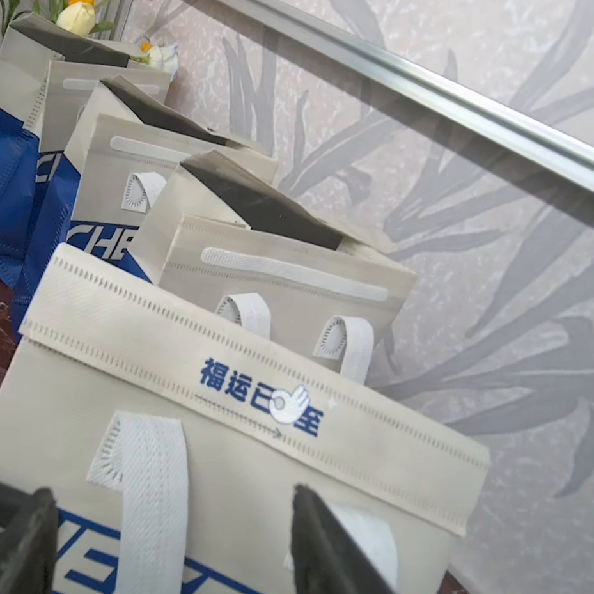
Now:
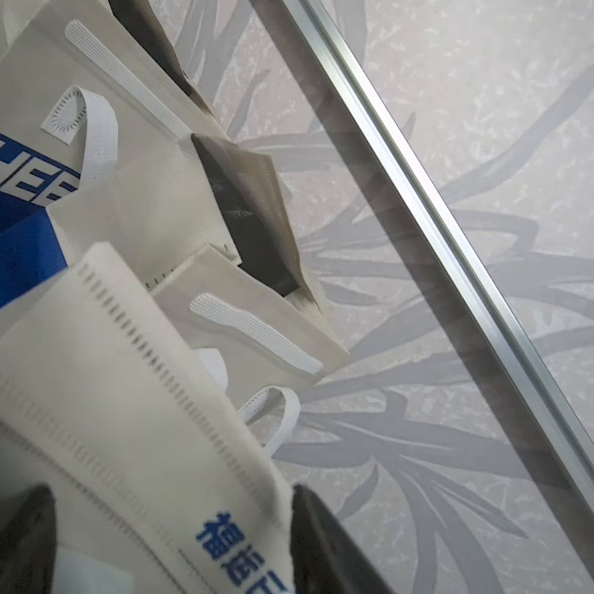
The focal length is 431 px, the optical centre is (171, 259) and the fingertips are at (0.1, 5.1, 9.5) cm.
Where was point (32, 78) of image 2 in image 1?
[104, 181]
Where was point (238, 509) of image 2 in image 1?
[220, 356]
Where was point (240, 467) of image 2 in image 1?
[215, 334]
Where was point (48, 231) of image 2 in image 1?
[133, 263]
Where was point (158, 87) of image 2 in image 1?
[189, 148]
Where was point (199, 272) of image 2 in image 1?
[190, 234]
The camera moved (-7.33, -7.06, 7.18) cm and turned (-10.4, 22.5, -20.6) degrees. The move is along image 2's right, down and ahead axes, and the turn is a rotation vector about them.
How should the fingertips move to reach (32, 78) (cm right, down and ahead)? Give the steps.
Match in image 1: (104, 181)
Lens distortion: small
With the camera's turn undone = (104, 181) rotated by (10.4, -22.5, 20.6) degrees = (-41, 22)
Parallax in x = -41 − 32 = -73 px
Pixels from centre = -41 − 171 = -212 px
Depth = (focal length × move right − pixels from centre × move ahead) ÷ parallax = (431 × (-7.33) − (-212) × 7.18) ÷ (-73) = (-3159.23 − (-1522.16)) ÷ (-73) = -1637.07 ÷ (-73) = 22.4 cm
Right of the camera ≈ -7.2 cm
Down from the camera ≈ -8.8 cm
Offset = (right, down, depth) − fingertips = (-7.2, -8.8, 22.4) − (0.1, 5.1, 9.5) = (-7.3, -13.9, 12.9) cm
Between the fingers? no
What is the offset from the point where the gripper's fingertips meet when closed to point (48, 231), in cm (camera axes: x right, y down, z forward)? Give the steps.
Match in image 1: (133, 263)
Lens distortion: small
With the camera's turn undone = (133, 263) rotated by (10.4, -22.5, 20.6) degrees = (-36, 131)
Parallax in y = 131 − 231 = -100 px
Pixels from centre = 131 − 259 = -128 px
Depth = (focal length × move down − pixels from centre × move ahead) ÷ parallax = (431 × (-7.06) − (-128) × 7.18) ÷ (-100) = (-3042.86 − (-919.04)) ÷ (-100) = -2123.82 ÷ (-100) = 21.2 cm
Right of the camera = (x − centre x) × depth ÷ focal length = (48 − 171) × 21.2 ÷ 431 = -6.1 cm
Down from the camera = (y − centre y) × depth ÷ focal length = (231 − 259) × 21.2 ÷ 431 = -1.4 cm
Offset = (right, down, depth) − fingertips = (-6.1, -1.4, 21.2) − (0.1, 5.1, 9.5) = (-6.2, -6.5, 11.7) cm
Between the fingers? no
